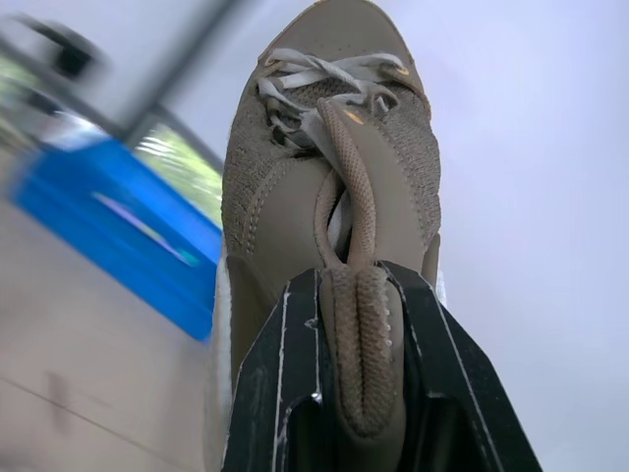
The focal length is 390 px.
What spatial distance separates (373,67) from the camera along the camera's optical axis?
13.1cm

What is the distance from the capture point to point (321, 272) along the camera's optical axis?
0.08 meters

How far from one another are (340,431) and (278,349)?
0.053 feet

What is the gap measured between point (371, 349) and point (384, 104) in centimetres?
8.7

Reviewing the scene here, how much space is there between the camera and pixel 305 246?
94 mm

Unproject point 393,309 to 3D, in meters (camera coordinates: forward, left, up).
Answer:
(0.069, -0.014, -0.012)

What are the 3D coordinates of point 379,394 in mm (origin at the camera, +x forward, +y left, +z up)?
(61, -11, -25)

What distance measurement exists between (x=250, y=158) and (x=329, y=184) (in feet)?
0.10

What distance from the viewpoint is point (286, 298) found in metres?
0.07

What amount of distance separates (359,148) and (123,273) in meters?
0.49

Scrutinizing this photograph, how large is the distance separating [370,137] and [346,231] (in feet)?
0.09

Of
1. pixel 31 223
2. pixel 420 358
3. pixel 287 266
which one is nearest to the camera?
pixel 420 358

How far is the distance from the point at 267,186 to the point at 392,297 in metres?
0.05

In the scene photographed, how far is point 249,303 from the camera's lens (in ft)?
0.33

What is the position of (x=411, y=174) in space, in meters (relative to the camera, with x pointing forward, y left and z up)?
(0.109, -0.028, 0.019)

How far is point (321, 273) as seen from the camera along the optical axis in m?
0.08

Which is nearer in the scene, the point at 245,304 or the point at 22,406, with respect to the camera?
the point at 245,304

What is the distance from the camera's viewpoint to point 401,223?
0.323ft

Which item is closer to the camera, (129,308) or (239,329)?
(239,329)

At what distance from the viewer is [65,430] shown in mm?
341

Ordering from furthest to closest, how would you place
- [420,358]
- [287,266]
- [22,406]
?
1. [22,406]
2. [287,266]
3. [420,358]

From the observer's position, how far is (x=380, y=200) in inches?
3.81

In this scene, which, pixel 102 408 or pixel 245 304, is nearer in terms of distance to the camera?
pixel 245 304
